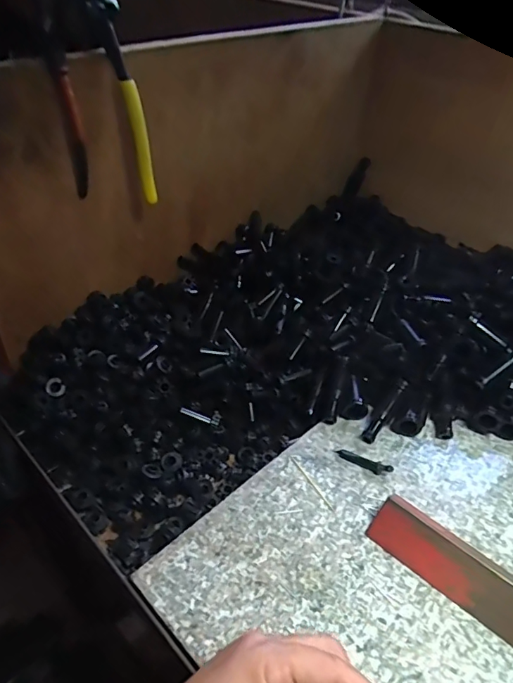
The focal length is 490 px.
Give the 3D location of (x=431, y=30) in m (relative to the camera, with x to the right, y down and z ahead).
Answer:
(0.227, -0.403, 0.657)

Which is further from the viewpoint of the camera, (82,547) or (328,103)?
(82,547)

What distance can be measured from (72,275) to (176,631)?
34.5cm

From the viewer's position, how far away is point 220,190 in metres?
0.59

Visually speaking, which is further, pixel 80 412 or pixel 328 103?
pixel 328 103

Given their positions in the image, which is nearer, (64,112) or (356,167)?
(64,112)

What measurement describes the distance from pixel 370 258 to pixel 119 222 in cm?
30.6

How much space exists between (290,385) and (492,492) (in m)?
0.21

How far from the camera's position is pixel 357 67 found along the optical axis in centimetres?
68.4

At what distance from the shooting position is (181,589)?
13.67 inches

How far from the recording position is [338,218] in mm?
742

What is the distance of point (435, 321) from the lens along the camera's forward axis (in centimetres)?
52.5

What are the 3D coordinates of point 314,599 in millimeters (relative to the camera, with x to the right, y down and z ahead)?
(42, 188, 349)

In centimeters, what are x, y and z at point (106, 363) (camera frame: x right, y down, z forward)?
(-14.8, 2.2, 47.8)

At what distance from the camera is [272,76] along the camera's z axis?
0.56 meters

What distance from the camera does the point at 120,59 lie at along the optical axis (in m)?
0.41

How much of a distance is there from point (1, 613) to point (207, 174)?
1051 mm

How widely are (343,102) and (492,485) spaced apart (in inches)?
20.87

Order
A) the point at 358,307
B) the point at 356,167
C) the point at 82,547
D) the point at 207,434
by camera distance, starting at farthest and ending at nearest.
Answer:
the point at 82,547 → the point at 356,167 → the point at 358,307 → the point at 207,434

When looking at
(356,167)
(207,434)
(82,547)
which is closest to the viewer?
(207,434)

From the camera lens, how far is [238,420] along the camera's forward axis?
47.9 cm

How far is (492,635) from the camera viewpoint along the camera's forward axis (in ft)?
1.12

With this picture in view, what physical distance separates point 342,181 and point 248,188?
222 millimetres
